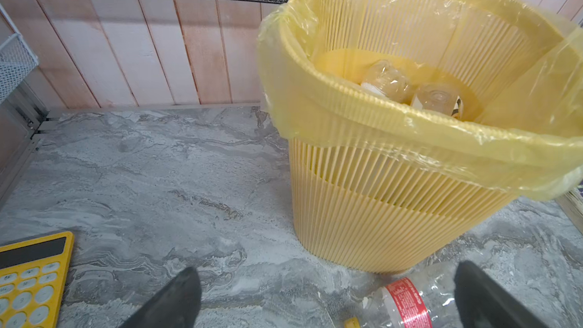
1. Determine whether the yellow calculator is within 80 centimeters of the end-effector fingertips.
Yes
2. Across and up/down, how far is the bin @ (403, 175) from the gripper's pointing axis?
5.5 centimeters to the right and 2.2 centimeters down
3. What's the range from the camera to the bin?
18.4 centimeters
